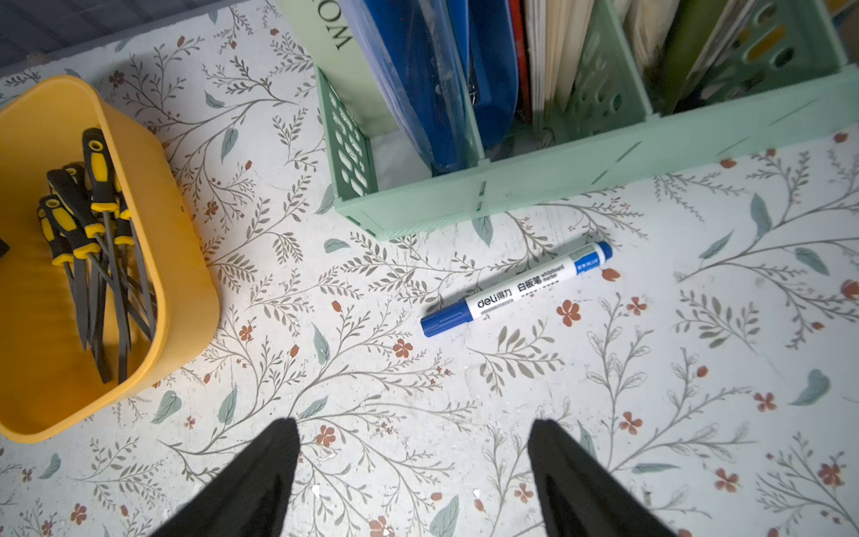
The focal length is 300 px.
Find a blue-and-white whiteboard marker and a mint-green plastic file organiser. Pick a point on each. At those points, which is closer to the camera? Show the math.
Blue-and-white whiteboard marker: at (516, 287), depth: about 22.2 cm
Mint-green plastic file organiser: at (604, 171), depth: about 19.4 cm
Compare the depths: 19.4 < 22.2
Closer: mint-green plastic file organiser
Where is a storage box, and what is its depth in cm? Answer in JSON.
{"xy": [177, 260], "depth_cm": 24.1}
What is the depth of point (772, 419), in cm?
20.3
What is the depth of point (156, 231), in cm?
23.2
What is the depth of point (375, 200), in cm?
16.8
